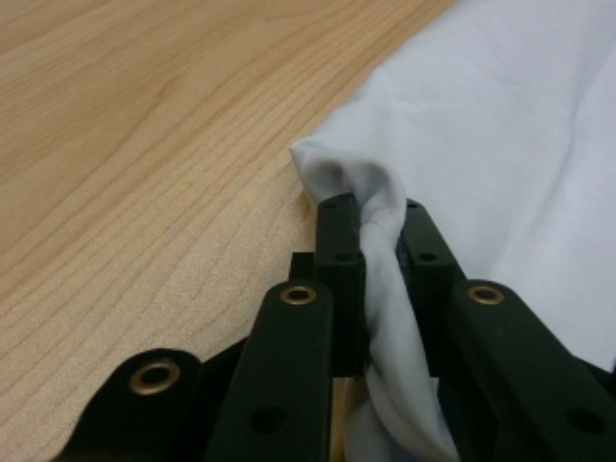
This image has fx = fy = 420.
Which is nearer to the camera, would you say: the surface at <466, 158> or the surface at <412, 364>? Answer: That's the surface at <412, 364>.
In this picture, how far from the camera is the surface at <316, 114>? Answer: Approximately 139mm.
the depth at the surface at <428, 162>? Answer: Approximately 114mm.
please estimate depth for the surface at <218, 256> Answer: Roughly 114mm from the viewpoint.
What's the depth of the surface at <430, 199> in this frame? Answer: It's about 108mm away.
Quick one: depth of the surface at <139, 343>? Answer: Its depth is about 104mm.
